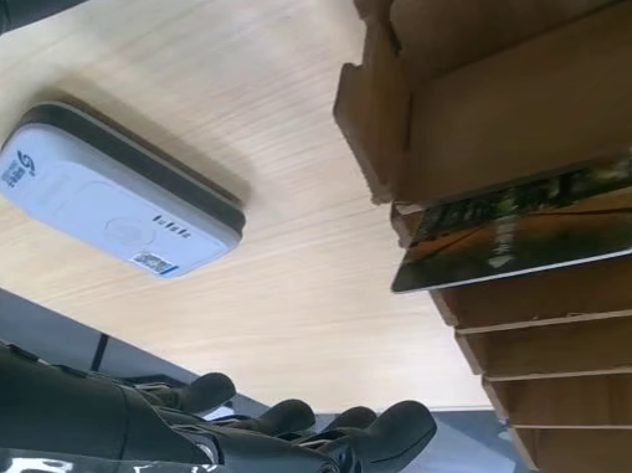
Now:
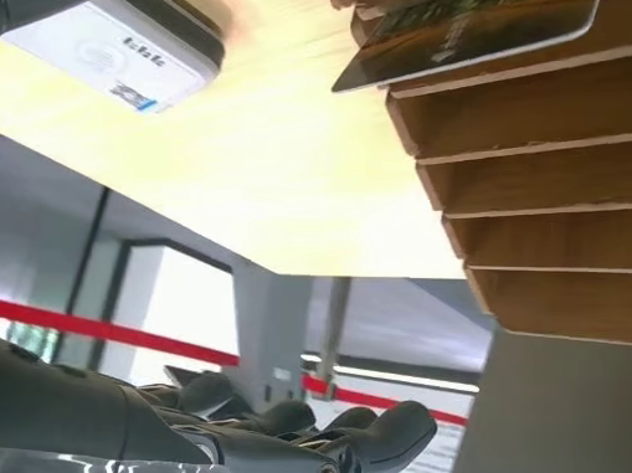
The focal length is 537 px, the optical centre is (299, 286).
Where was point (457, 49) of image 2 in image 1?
[513, 255]
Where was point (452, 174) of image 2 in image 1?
[490, 338]
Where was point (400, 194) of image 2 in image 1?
[411, 335]
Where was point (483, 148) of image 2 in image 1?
[522, 319]
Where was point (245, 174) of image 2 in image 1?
[257, 323]
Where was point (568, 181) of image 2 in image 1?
[606, 345]
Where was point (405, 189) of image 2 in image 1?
[416, 330]
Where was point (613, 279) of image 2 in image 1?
out of view
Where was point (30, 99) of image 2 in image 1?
[51, 264]
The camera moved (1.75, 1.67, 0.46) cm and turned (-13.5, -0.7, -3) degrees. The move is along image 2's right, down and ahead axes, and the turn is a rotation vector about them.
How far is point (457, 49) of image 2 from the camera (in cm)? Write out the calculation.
Same point in image 1: (513, 255)
Lens distortion: small
Without the rotation = (513, 255) rotated by (13.5, 0.7, 3) degrees = (534, 136)
Parallax in y = 136 - 49 = 87 px
Pixels from centre = 136 - 286 = -150 px
Depth = (focal length * move down - pixels from centre * move ahead) / parallax = (537 * 1.67 - (-150) * 0.46) / 87 = (896.79 - (-69)) / 87 = 965.79 / 87 = 11.1 cm
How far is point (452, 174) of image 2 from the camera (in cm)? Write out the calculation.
Same point in image 1: (490, 338)
Lens distortion: small
Without the rotation = (490, 338) rotated by (13.5, 0.7, 3) degrees = (498, 221)
Parallax in y = 221 - 174 = 47 px
Pixels from centre = 221 - 286 = -65 px
Depth = (focal length * move down - pixels from centre * move ahead) / parallax = (537 * 1.67 - (-65) * 0.46) / 47 = (896.79 - (-29.9)) / 47 = 926.69 / 47 = 19.7 cm
